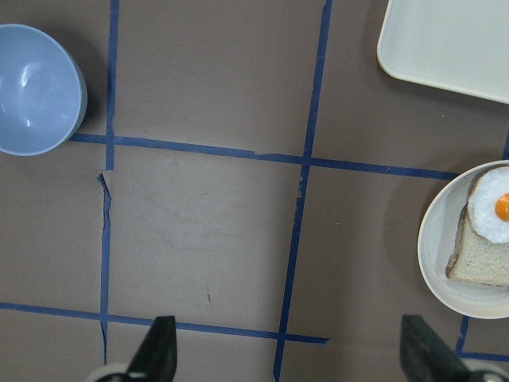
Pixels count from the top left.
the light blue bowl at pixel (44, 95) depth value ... 17.0 inches
